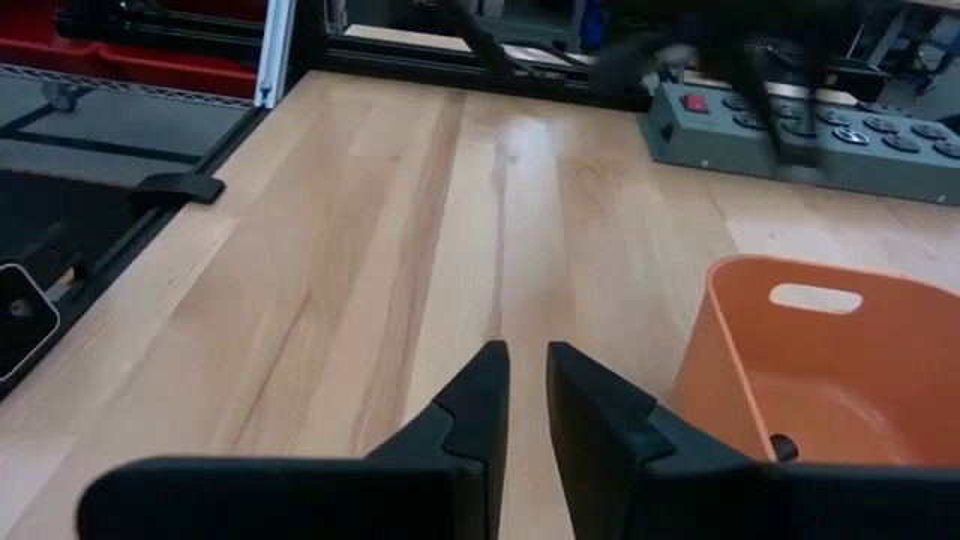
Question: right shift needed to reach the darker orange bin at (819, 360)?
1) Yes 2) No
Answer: 1) Yes

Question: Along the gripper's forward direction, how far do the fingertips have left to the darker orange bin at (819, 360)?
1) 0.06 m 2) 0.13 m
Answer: 2) 0.13 m

